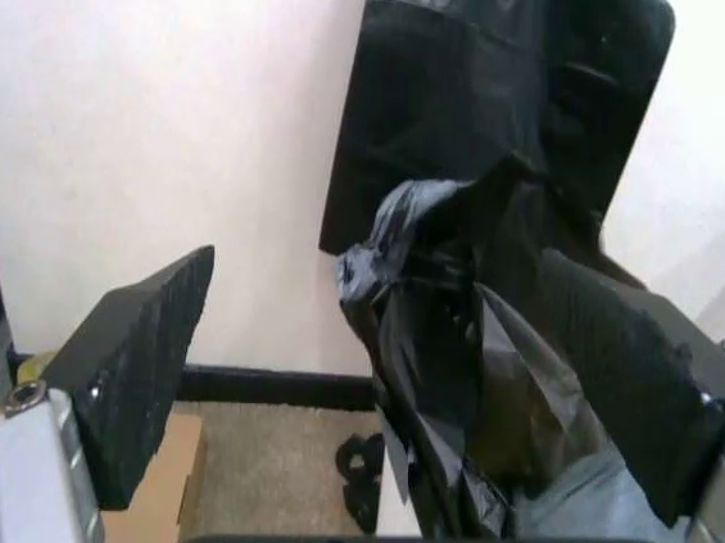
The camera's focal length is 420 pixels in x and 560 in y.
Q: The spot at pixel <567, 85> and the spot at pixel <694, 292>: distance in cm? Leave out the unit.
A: 43.5
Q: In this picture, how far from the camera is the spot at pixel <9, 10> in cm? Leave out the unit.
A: 41.0
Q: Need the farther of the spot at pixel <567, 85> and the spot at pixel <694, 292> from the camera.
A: spot at pixel <694, 292>
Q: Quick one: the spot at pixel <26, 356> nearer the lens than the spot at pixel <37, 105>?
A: no
